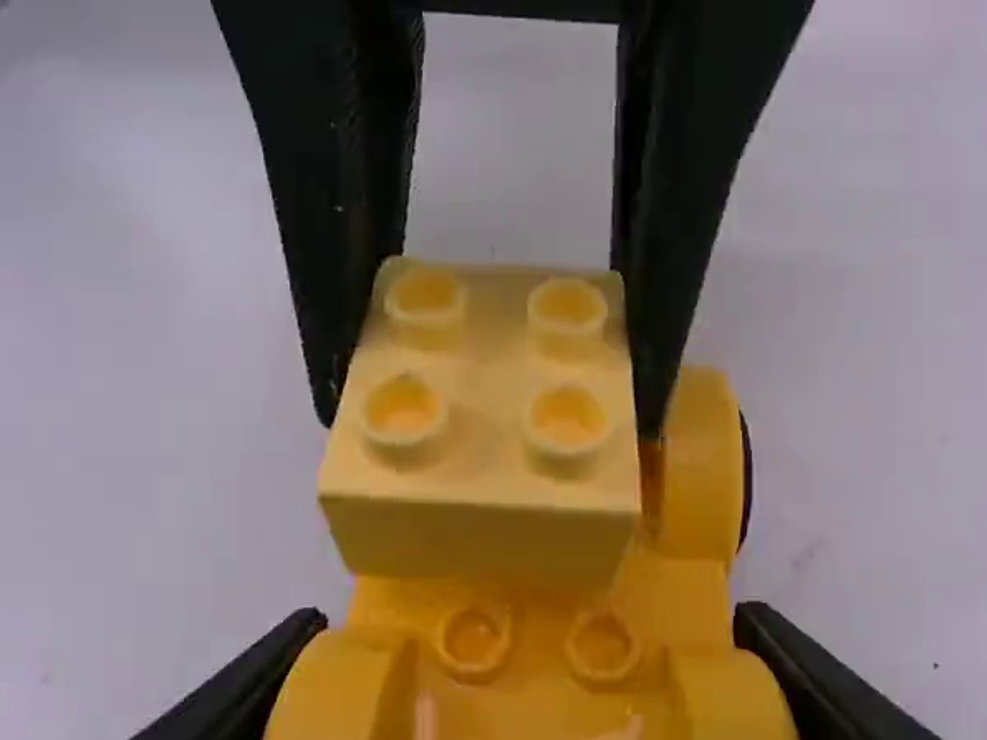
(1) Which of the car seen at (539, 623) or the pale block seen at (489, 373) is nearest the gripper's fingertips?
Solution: the car
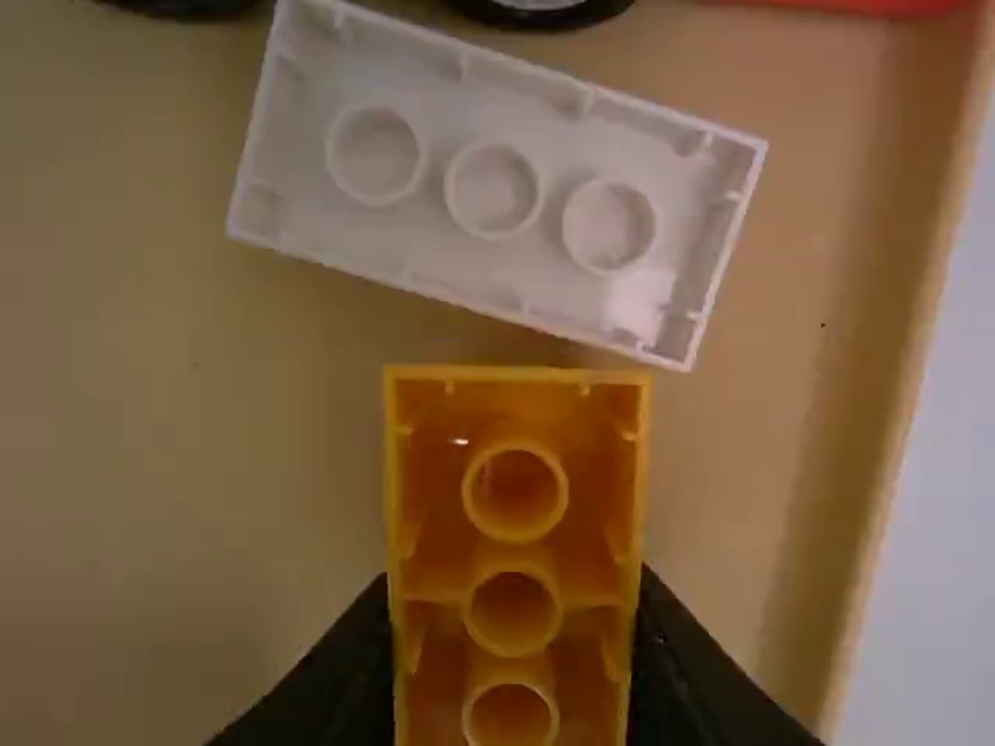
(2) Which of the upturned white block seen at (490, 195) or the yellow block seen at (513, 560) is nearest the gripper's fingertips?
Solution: the yellow block
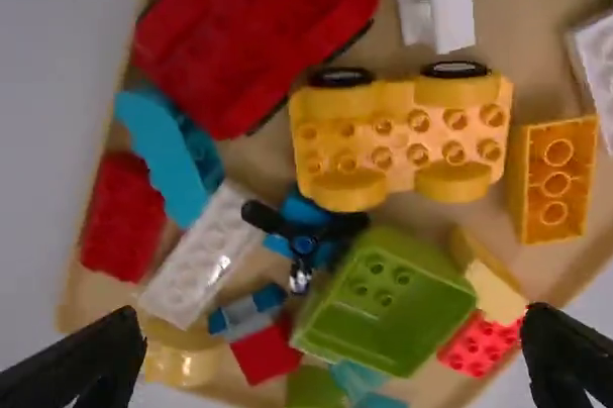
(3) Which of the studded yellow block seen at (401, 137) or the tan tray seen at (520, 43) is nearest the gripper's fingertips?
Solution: the studded yellow block
